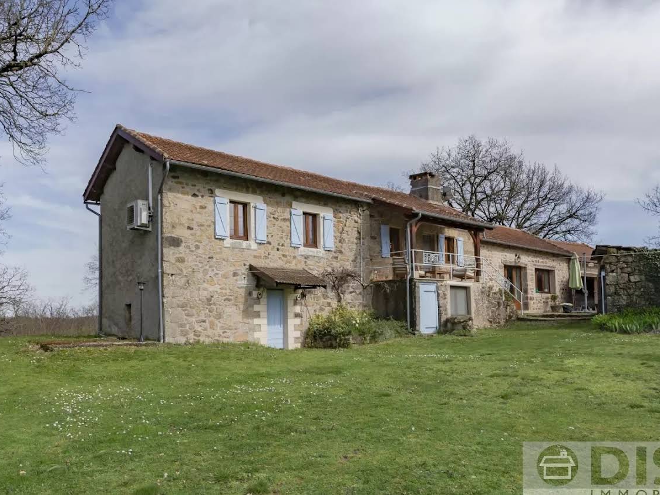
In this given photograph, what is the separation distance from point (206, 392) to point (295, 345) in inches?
313

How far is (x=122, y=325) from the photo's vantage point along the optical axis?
16.4 metres

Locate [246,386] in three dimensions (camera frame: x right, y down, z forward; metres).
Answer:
(-1.35, 2.26, 9.60)

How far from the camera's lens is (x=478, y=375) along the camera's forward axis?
10451mm

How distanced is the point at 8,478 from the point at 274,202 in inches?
482

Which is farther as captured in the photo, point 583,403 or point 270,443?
point 583,403

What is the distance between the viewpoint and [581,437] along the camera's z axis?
647 centimetres

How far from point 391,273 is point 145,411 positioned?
1348 centimetres

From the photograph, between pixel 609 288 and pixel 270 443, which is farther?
pixel 609 288

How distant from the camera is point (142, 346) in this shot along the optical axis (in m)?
13.6

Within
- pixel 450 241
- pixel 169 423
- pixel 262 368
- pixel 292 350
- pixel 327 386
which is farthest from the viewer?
pixel 450 241

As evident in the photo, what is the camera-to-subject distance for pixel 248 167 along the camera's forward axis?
17.4 meters

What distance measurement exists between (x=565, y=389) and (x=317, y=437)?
4635 millimetres

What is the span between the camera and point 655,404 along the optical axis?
8154 mm

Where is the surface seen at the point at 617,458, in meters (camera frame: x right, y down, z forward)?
(2.79, 2.05, 5.73)

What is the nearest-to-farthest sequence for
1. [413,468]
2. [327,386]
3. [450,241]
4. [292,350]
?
[413,468]
[327,386]
[292,350]
[450,241]

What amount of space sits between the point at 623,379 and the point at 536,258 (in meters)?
18.9

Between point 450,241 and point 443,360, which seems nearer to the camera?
point 443,360

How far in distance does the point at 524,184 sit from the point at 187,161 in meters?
25.3

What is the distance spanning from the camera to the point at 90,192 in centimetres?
1808

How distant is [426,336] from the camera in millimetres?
18816

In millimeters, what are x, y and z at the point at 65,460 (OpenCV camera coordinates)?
(-2702, 2177, 6046)

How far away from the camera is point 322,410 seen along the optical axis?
7817 mm
